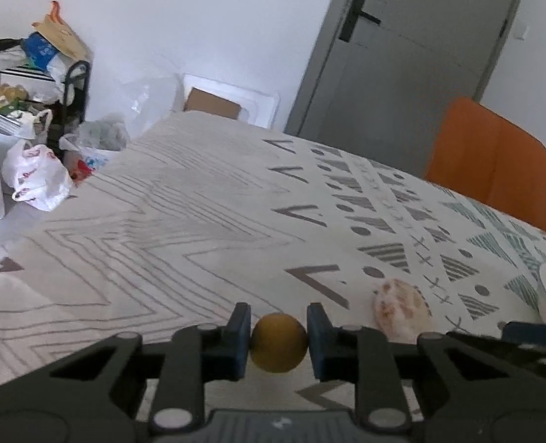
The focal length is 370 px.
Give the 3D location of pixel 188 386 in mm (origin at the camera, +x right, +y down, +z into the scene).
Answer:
(-18, 35, 70)

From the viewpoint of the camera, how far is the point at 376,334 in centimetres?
9.8

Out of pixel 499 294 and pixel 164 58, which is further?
pixel 164 58

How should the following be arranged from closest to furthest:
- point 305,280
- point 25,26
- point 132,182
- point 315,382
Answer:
point 315,382 < point 305,280 < point 132,182 < point 25,26

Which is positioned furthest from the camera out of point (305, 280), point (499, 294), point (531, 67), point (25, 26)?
point (25, 26)

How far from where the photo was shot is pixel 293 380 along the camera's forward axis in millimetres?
166

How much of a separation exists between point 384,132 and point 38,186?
5.119ft

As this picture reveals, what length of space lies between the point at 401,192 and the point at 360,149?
1.377m

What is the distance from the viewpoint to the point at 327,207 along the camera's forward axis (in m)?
0.333

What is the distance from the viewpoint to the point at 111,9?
1374mm

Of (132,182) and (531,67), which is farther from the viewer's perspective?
(531,67)

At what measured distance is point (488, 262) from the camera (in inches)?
13.67

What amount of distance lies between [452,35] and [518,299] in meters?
1.621

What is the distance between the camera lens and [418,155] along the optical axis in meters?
1.766

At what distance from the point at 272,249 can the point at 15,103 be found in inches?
65.01

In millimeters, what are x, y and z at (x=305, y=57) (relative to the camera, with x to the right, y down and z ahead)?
(143, -743, 1532)

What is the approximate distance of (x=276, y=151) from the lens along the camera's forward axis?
16.82 inches

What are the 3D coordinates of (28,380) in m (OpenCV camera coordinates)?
(-0.054, 0.035, 0.061)

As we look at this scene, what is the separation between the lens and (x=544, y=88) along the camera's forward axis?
44.87 inches

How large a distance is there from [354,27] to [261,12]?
1.367 ft

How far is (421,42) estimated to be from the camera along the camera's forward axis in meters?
1.474

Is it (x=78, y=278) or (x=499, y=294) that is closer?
(x=78, y=278)

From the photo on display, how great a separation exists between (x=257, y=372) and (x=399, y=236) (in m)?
0.210
